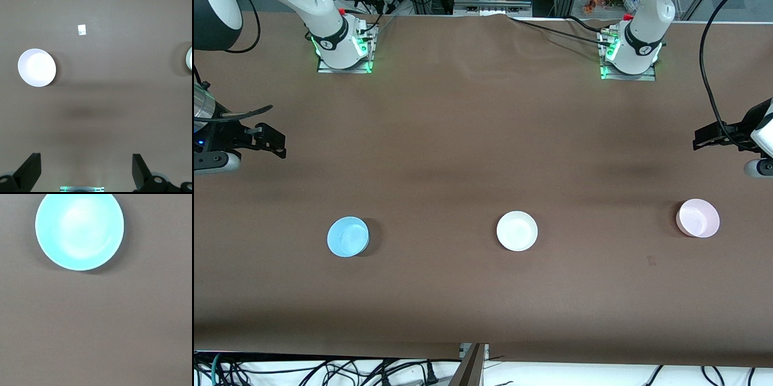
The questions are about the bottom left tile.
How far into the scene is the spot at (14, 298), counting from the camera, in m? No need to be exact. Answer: Depth: 0.55 meters.
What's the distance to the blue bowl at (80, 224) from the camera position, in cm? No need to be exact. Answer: Somewhere near 52 centimeters.
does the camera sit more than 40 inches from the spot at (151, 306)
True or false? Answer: False
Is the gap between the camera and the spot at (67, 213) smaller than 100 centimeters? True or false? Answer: True
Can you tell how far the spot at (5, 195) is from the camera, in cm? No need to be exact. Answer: Looks like 53 centimeters.
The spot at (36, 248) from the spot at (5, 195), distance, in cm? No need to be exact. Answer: roughly 9 centimeters
